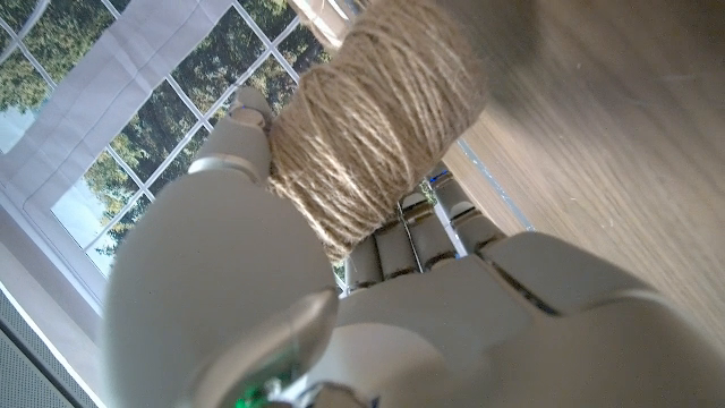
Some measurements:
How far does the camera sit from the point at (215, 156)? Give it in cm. 7.7 cm
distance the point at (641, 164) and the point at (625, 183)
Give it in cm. 1.7 cm
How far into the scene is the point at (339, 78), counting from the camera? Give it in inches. 3.4 in
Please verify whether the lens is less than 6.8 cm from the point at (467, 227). no
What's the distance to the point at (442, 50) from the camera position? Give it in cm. 8.2 cm
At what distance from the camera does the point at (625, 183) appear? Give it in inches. 5.0 in
